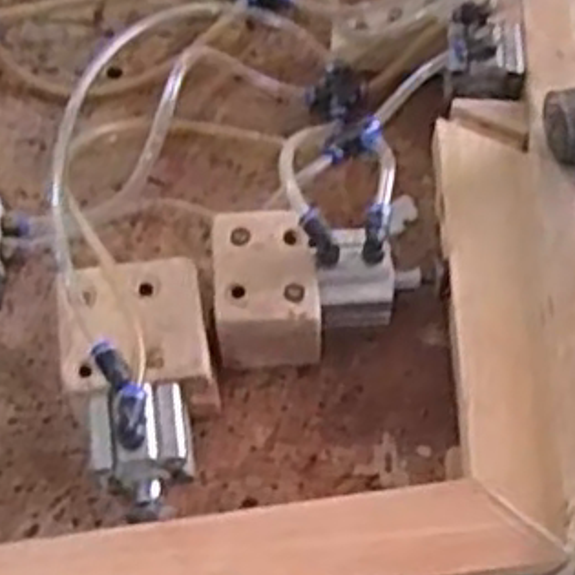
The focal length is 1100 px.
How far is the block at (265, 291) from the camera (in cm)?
69.8
